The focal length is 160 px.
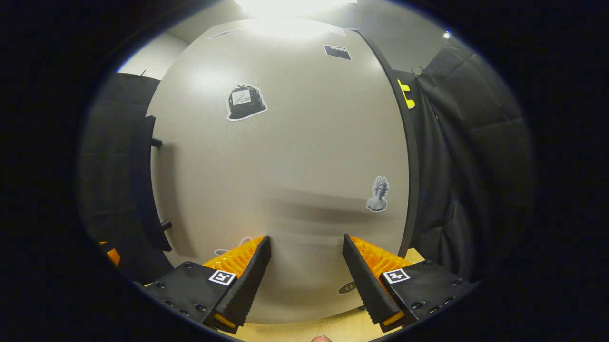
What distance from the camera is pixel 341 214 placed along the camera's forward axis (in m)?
0.172

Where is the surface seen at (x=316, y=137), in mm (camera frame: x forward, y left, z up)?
(169, -12, 49)

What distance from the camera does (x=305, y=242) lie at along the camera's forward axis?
16.3 centimetres

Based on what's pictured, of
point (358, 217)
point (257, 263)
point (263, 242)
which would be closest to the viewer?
point (257, 263)

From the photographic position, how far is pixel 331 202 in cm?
17.0

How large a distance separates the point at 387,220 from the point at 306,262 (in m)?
0.130

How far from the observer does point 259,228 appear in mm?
155

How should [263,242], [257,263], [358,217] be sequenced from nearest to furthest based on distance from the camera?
[257,263] < [263,242] < [358,217]

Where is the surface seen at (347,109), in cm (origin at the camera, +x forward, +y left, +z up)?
(17.7, -5.4, 9.7)

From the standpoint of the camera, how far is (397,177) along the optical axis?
0.188 meters

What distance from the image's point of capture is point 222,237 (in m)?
0.146

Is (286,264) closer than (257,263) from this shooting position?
No

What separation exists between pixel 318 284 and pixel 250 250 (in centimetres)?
13.2

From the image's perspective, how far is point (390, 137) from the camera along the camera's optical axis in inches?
7.36

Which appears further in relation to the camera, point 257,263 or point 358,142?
point 358,142

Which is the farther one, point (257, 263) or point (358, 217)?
point (358, 217)

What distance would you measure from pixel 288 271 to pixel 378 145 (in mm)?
223

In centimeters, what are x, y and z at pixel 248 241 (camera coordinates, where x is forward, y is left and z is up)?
(14.8, 6.5, -8.7)

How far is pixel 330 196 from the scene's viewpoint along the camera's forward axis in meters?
0.170

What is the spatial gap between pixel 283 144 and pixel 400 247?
0.260 meters

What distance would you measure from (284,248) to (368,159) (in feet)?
0.529

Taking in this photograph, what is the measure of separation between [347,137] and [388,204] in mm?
118

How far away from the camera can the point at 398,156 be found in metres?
0.189
